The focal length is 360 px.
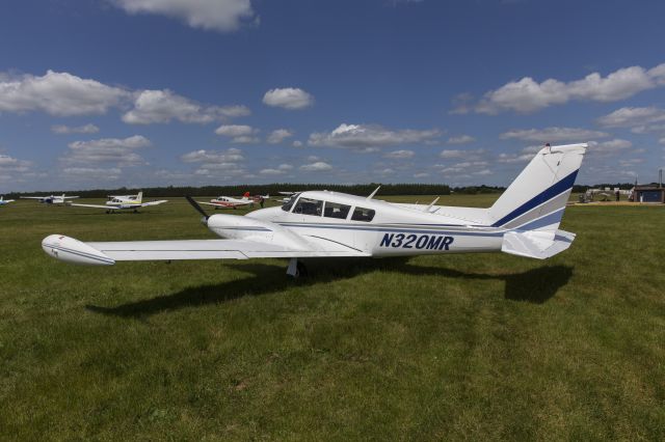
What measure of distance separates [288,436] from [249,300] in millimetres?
4334

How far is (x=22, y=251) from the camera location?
1336 centimetres

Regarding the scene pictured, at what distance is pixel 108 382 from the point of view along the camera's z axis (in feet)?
15.0

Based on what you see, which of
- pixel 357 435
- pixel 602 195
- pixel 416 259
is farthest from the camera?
pixel 602 195

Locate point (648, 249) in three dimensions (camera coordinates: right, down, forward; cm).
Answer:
(1031, 93, 1181)

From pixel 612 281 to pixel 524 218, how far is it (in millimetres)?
3164

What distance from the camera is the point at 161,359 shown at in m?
5.10

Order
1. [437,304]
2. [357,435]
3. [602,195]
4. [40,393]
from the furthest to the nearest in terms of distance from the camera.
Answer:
[602,195], [437,304], [40,393], [357,435]

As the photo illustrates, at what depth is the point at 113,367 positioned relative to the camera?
194 inches

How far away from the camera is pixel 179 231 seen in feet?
63.4

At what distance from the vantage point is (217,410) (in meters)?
4.09

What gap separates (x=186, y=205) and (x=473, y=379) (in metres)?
50.6

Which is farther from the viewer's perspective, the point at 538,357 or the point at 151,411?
the point at 538,357

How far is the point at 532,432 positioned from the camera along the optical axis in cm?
367

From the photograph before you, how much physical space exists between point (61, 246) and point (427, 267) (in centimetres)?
879

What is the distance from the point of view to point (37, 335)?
5.96 m

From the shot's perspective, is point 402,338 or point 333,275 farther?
point 333,275

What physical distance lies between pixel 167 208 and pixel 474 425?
4781 cm

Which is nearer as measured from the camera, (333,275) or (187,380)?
(187,380)

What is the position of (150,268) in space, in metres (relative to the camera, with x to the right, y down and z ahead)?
(-5.40, 1.40, 10.73)

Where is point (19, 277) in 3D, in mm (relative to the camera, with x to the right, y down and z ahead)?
(-8541, 1544, 9883)

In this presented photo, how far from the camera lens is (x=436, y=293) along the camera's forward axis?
8125 millimetres

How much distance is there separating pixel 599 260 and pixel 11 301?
15150 millimetres
